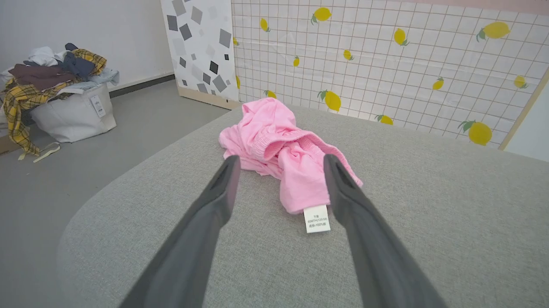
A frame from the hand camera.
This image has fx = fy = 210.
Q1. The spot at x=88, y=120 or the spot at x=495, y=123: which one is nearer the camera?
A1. The spot at x=495, y=123.

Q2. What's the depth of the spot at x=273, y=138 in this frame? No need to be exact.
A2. Approx. 256 mm.

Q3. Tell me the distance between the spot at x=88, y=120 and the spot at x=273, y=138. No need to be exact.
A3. Approx. 1169 mm.

